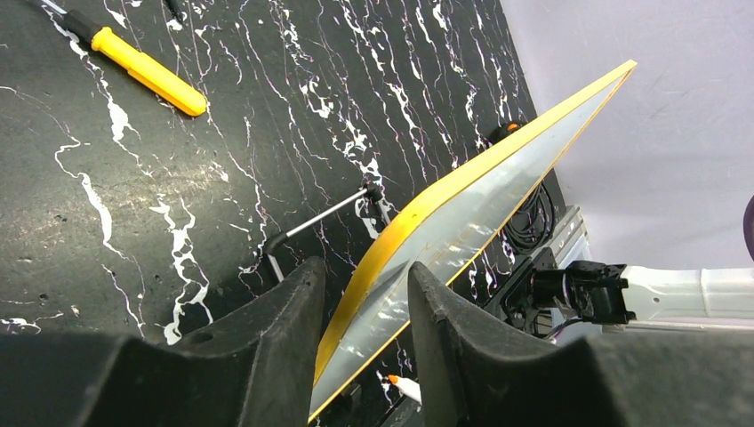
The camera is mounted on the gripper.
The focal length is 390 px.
Up or down in the image: which way must the thin metal rod @ <315, 220> move to reach the white marker @ <406, 386>?
down
What lateral direction in this image must the thin metal rod @ <315, 220> travel to become aligned with the gripper?
right
Is moving the gripper left a move toward the white marker @ <406, 386>? Answer yes or no.
no
Assess: does a 10 cm forward motion of the gripper leave the fingertips short of the white marker @ <406, 386>? Answer yes or no.
no
